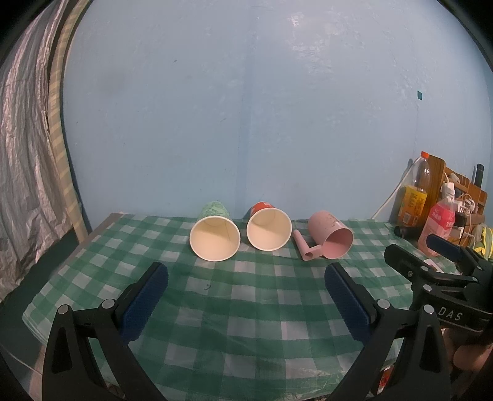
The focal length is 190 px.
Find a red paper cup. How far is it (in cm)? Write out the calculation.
Location: (268, 228)
Endpoints: (263, 250), (274, 207)
Size in the image = √((274 - 263)² + (250 - 207)²) = 44 px
Real size ≈ 8.9 cm
Depth = focal length · real size / size in the image = 190 · 8.9 / 44 = 38.4 cm
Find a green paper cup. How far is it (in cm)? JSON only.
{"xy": [214, 236], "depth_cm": 37.5}
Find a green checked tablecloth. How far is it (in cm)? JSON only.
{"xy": [246, 296], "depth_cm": 25.9}
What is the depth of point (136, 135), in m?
0.38
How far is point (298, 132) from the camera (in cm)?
40.3
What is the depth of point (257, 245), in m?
0.37
